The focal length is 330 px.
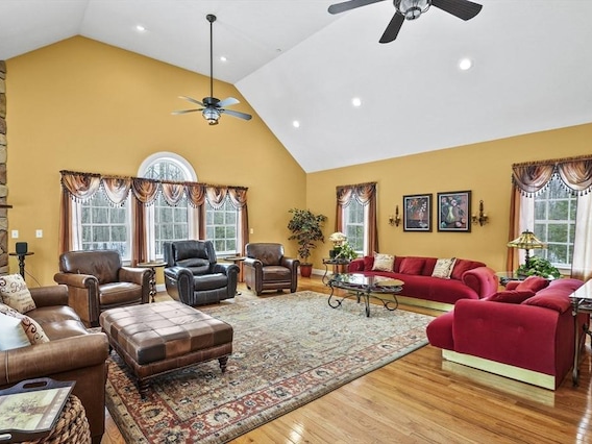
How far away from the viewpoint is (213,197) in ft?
23.7

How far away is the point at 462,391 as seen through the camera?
277cm

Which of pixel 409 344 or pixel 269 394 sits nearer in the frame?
pixel 269 394

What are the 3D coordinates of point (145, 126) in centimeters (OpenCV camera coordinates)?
(-293, -185, 636)

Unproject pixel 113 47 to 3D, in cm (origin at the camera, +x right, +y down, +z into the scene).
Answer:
(-337, -321, 601)

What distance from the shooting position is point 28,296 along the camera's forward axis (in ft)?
10.3

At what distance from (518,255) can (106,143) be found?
24.1 feet

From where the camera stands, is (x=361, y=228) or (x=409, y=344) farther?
(x=361, y=228)

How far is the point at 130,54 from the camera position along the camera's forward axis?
6.21 metres

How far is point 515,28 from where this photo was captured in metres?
4.31

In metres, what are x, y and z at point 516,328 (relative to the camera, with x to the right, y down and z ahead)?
(1.84, 0.89, 2.85)

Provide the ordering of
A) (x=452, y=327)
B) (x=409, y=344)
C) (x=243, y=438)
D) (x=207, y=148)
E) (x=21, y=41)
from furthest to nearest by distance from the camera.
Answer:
(x=207, y=148) → (x=21, y=41) → (x=409, y=344) → (x=452, y=327) → (x=243, y=438)

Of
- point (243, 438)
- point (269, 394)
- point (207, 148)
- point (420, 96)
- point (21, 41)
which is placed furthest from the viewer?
point (207, 148)

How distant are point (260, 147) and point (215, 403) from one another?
6.58m

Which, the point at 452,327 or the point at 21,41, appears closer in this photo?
the point at 452,327

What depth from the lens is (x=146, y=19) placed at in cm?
512

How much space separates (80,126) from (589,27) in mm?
7357

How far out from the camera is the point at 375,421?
2337 millimetres

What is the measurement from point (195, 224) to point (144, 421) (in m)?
5.09

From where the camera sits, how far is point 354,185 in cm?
805

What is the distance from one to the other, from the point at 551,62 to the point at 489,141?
1.61 meters

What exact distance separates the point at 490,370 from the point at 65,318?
386 cm

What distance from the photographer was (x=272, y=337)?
13.0ft
